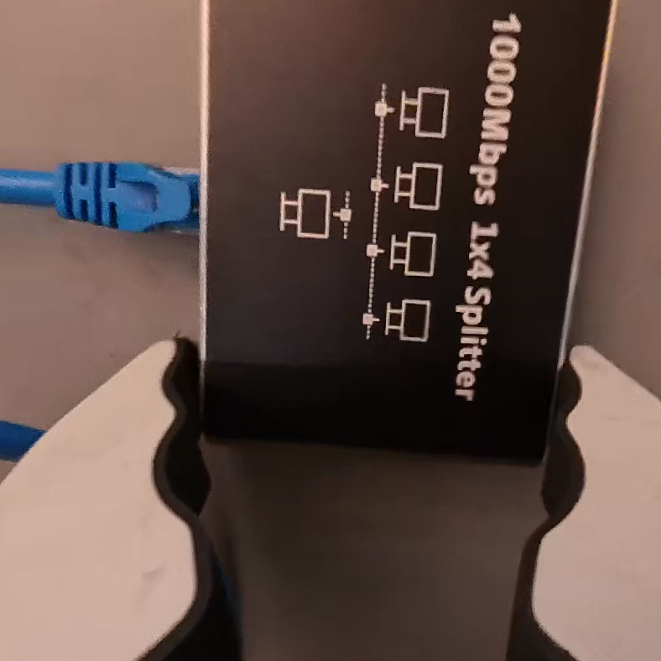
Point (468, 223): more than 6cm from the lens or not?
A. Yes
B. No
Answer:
A.
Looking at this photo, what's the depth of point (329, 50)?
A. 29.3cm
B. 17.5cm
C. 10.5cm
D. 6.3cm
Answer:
C.
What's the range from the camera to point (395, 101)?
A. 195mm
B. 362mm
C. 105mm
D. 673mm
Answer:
C.
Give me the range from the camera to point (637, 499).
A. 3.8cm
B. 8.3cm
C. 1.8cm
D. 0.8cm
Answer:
B.
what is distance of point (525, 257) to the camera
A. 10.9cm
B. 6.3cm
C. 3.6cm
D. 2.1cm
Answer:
A.
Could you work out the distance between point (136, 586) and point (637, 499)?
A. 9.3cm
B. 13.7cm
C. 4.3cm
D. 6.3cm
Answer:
D.
